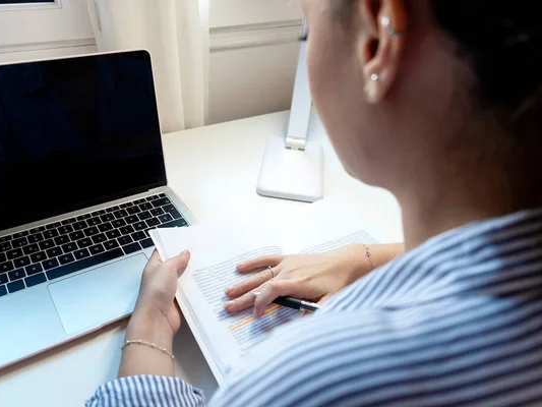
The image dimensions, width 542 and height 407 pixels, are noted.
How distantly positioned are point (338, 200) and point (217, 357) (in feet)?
1.30

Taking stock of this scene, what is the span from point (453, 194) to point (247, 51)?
85cm

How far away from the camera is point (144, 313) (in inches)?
20.0

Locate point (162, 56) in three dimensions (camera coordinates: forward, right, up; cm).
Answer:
(83, -21, 28)

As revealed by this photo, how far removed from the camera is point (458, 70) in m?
0.25

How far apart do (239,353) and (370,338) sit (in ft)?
0.83

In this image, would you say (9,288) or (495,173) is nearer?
(495,173)

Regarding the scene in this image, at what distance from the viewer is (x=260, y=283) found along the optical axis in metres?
0.57

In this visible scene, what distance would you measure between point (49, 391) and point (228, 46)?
0.81m

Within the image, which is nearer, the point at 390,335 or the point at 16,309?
the point at 390,335

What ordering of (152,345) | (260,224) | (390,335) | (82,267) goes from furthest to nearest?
1. (260,224)
2. (82,267)
3. (152,345)
4. (390,335)

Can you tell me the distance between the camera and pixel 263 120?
1.06 metres

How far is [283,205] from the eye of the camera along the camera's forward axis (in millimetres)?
768

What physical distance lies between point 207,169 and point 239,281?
0.34 meters

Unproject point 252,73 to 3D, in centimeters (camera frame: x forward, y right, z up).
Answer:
(110, -5, 33)

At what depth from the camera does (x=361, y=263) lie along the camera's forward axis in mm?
626

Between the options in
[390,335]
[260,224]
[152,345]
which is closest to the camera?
[390,335]

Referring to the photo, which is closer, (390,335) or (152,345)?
(390,335)

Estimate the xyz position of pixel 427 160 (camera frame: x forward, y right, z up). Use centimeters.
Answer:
(30, 11, 3)

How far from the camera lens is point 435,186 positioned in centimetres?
31

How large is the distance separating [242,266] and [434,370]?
0.36m

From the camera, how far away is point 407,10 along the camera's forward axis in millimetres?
250

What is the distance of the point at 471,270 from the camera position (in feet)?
0.90
